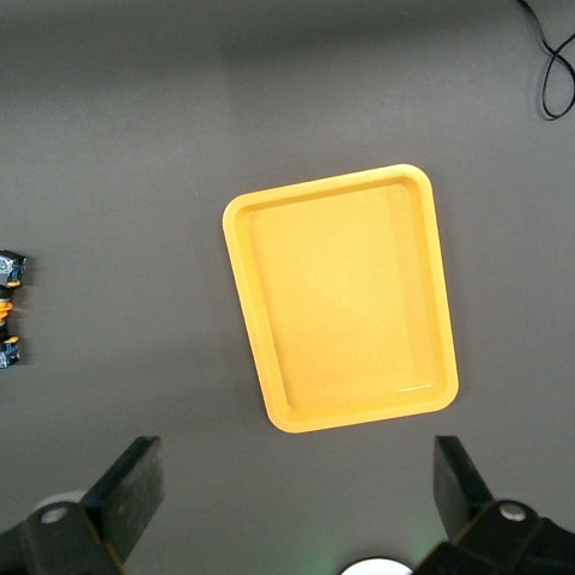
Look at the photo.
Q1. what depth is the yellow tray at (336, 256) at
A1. Approximately 0.622 m

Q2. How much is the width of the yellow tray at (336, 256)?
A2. Approximately 0.265 m

